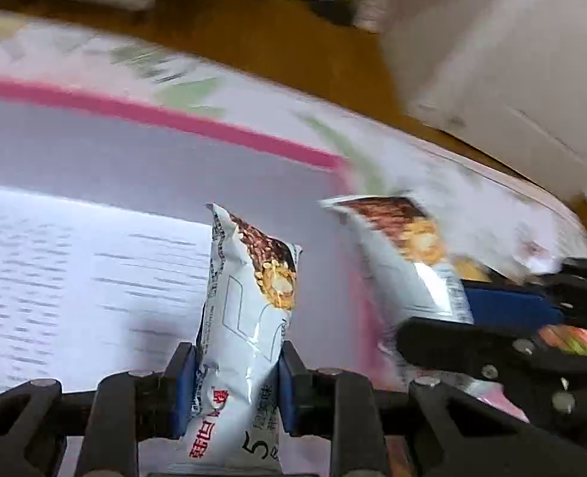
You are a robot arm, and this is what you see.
Query: Where along the depth axis is pixel x=33, y=259, counting from the camera? Round it.
Result: 10 inches
Query: Okay, pixel x=67, y=60 versus pixel x=367, y=402: which one's closer to the camera?
Result: Pixel x=367, y=402
Query: Depth of pixel x=336, y=122 from the viewer? Round it.
Result: 19 inches
Query: If you measured straight from pixel x=367, y=402 to pixel x=33, y=259 with a ruler, what would you get? Round it.
Result: 10 inches
Query: Which has the larger depth value, pixel x=180, y=415 or pixel x=567, y=191?
Result: Pixel x=567, y=191
